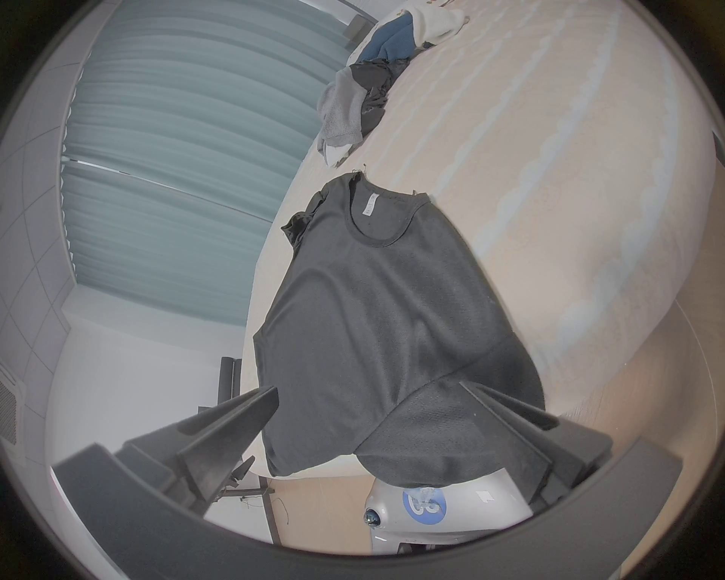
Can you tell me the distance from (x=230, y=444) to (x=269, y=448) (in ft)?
1.567

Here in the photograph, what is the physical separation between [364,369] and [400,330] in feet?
0.185

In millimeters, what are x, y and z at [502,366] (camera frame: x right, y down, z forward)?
(78, 42, 91)

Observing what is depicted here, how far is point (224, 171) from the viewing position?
3.977 ft

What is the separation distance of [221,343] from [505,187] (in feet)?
9.503

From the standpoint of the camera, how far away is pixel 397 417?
0.435 ft

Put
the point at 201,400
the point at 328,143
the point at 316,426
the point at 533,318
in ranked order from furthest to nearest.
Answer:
the point at 201,400
the point at 328,143
the point at 316,426
the point at 533,318

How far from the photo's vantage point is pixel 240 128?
1030 millimetres

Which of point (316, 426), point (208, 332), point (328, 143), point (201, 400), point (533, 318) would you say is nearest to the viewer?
point (533, 318)

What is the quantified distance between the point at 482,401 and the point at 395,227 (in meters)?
0.176

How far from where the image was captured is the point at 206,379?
70.89 inches

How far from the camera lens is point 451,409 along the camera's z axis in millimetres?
105

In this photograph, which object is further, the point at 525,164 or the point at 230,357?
the point at 230,357

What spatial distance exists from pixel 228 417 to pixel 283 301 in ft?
1.384

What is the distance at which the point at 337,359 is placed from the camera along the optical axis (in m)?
0.224

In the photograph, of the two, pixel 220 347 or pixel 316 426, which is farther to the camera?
pixel 220 347

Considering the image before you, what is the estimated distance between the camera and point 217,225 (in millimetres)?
1507

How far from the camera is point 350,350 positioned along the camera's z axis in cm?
20.8

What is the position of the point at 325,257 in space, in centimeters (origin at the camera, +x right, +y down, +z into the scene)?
(-5.9, -5.4, 31.8)

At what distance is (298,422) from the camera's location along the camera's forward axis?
270mm

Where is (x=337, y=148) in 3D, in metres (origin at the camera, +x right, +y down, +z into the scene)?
(-0.051, -0.305, 0.366)

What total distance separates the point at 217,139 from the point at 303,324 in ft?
5.489

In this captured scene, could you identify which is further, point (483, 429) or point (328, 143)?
point (328, 143)
